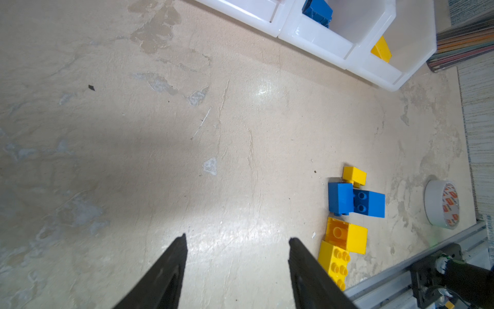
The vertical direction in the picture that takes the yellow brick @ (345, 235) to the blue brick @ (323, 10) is up.
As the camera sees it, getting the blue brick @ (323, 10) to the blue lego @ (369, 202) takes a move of 5.8 cm to the right, 25.6 cm down and 1.1 cm back.
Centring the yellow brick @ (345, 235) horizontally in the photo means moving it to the left.
